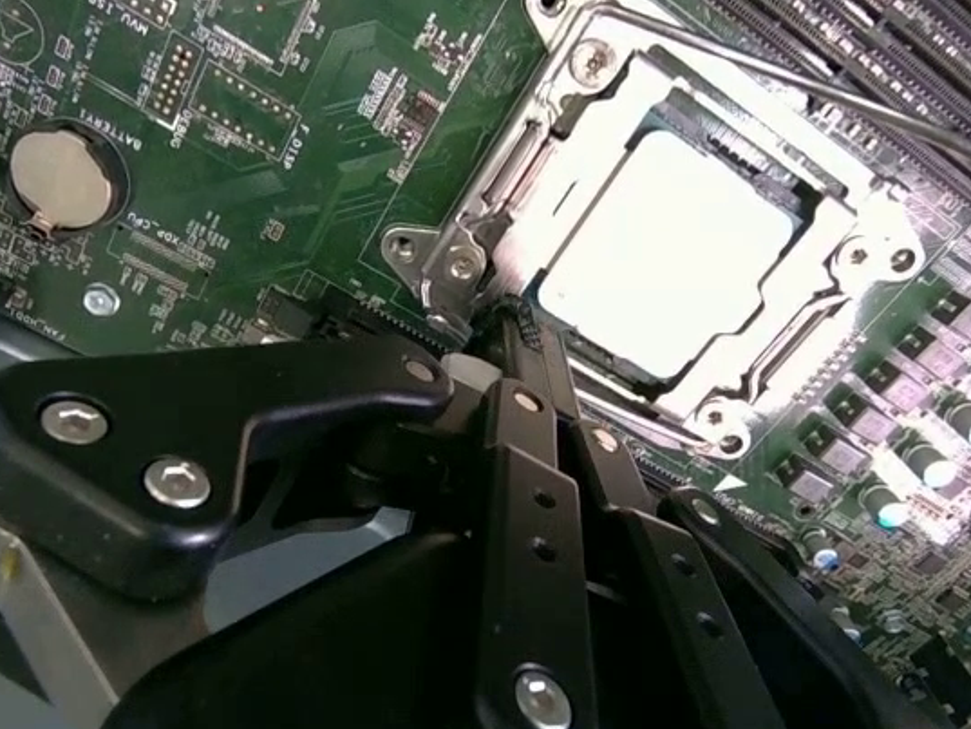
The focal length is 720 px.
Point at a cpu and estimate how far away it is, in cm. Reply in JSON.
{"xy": [668, 250], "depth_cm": 14.9}
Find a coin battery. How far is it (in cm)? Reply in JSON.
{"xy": [64, 174], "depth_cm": 14.4}
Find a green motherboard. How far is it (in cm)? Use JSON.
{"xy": [308, 134], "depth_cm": 14.7}
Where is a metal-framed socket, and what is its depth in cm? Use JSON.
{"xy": [496, 189], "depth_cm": 14.5}
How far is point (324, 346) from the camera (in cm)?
10.9
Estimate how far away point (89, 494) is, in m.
0.069
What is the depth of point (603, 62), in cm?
13.5
